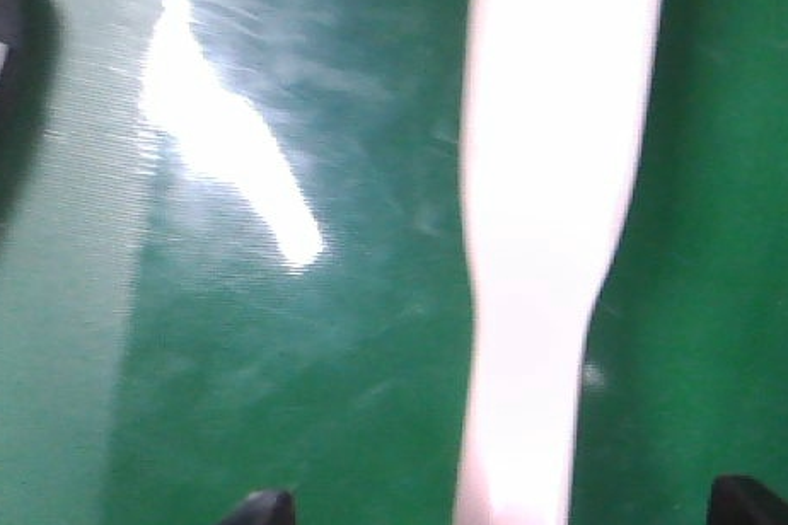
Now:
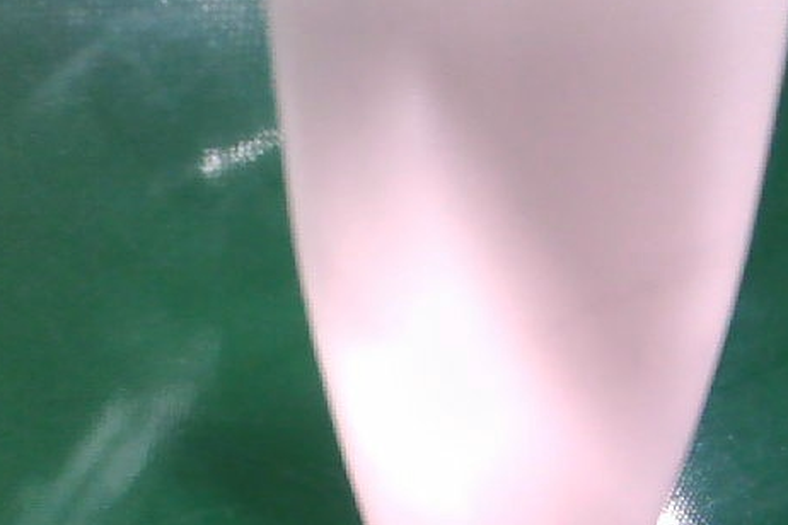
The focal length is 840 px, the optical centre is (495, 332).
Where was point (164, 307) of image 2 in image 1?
[384, 514]
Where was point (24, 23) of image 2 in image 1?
[354, 368]
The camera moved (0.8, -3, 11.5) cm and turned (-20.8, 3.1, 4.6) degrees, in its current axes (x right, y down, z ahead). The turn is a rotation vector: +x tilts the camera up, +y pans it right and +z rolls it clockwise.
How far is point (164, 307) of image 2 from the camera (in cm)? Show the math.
Match in image 1: (384, 514)
Lens distortion: small
Without the rotation = (384, 514) rotated by (20.8, -3.1, -4.6) degrees = (341, 216)
Shift in x = 341 − 164 = 177 px
Pixels from centre = 341 − 495 = -154 px
Depth = (focal length × move right − pixels from centre × move ahead) / shift = (840 × 0.8 − (-154) × 11.5) / 177 = (672 − (-1771)) / 177 = 2443 / 177 = 13.8 cm
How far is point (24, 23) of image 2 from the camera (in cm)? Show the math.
Match in image 1: (354, 368)
Lens distortion: small
Without the rotation = (354, 368) rotated by (20.8, -3.1, -4.6) degrees = (289, 67)
Shift in x = 289 − 24 = 265 px
Pixels from centre = 289 − 495 = -206 px
Depth = (focal length × move right − pixels from centre × move ahead) / shift = (840 × 0.8 − (-206) × 11.5) / 265 = (672 − (-2369)) / 265 = 3041 / 265 = 11.5 cm
